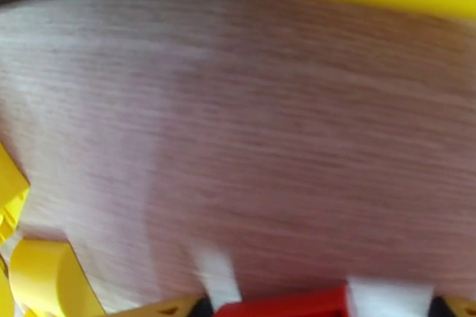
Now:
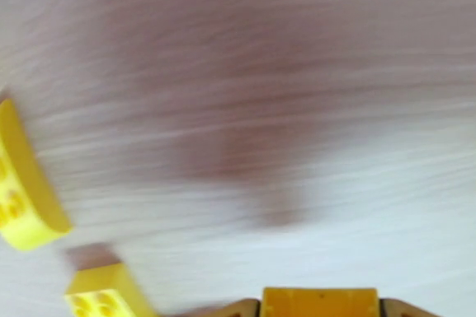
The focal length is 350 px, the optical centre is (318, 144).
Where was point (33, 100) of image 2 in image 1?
[104, 265]
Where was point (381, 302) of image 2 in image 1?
on the gripper
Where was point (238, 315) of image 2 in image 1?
on the gripper
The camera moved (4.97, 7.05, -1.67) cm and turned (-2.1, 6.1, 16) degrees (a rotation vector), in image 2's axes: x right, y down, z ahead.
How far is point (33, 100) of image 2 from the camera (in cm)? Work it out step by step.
Match in image 1: (104, 265)
Lens distortion: too large to triangulate
Depth by eye ≈ 9.9 cm
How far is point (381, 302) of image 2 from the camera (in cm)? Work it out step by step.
Match in image 1: it moves with the camera, so can't triangulate
Depth by eye ≈ 8.5 cm
